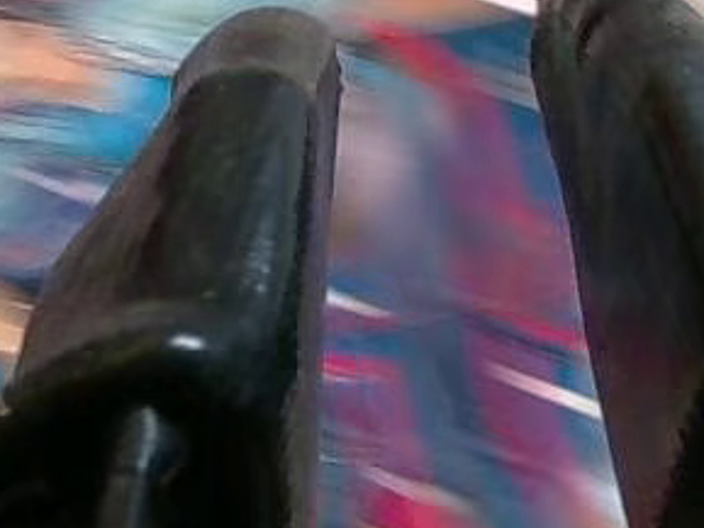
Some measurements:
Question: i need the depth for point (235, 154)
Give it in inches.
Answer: 2.6 inches

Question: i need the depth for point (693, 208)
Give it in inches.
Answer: 2.4 inches

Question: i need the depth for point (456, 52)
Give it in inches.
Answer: 8.9 inches

